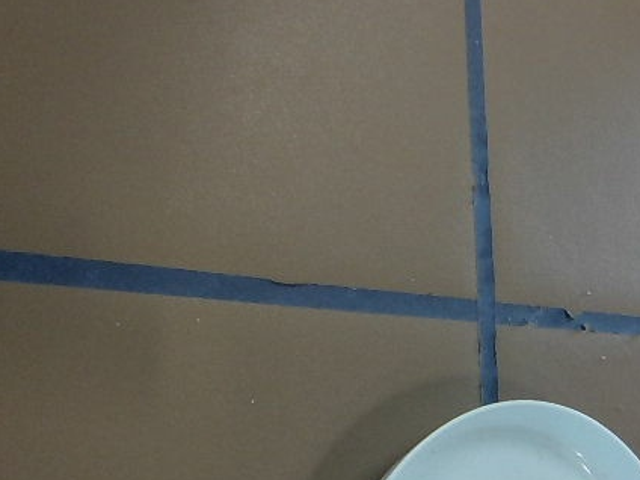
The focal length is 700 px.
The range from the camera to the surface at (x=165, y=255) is 24.9 cm.
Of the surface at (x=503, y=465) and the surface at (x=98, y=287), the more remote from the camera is the surface at (x=503, y=465).
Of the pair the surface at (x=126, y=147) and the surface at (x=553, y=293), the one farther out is the surface at (x=553, y=293).
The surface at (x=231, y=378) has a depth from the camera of 25.1 cm.
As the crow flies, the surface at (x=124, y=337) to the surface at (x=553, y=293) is 19.8 cm.
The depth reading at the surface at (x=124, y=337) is 23.7 cm.
